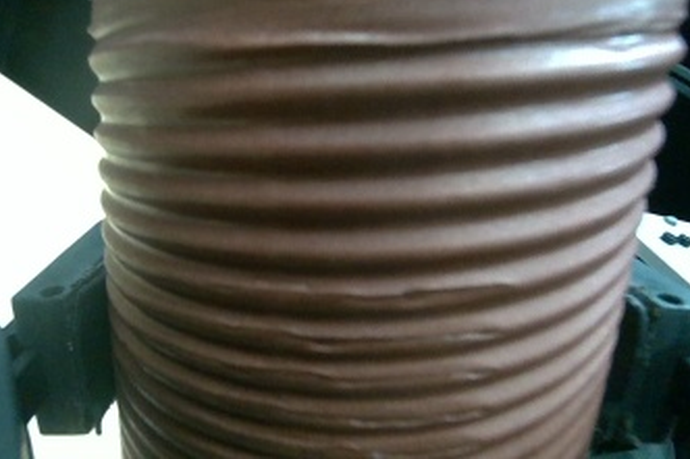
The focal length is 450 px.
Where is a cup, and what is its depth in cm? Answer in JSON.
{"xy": [377, 219], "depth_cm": 4.6}
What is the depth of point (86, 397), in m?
0.072
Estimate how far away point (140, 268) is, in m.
0.055
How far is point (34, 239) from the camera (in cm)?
28.1
